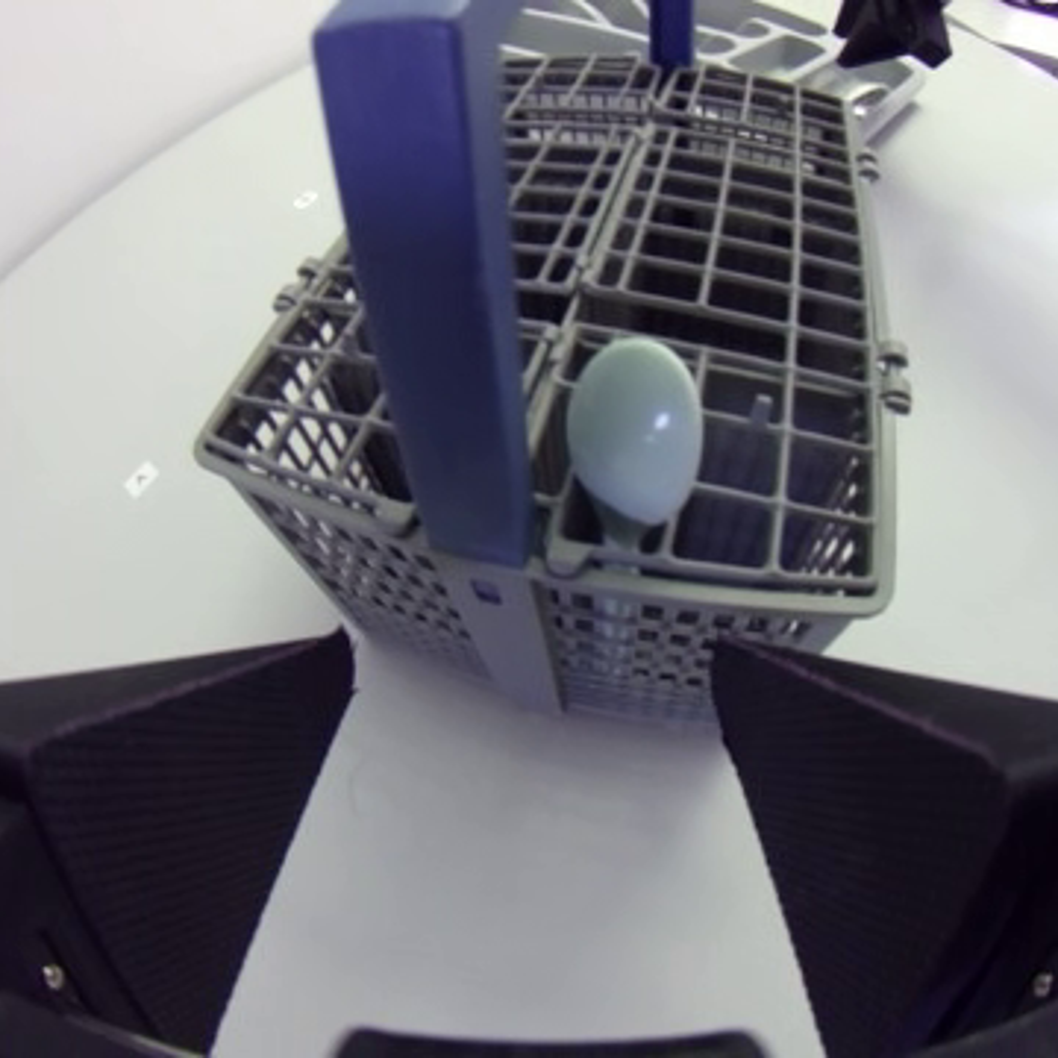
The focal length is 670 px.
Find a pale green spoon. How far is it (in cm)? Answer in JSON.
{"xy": [636, 427], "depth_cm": 10.4}
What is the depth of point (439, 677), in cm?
22.6
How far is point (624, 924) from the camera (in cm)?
17.4
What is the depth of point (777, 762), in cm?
8.0
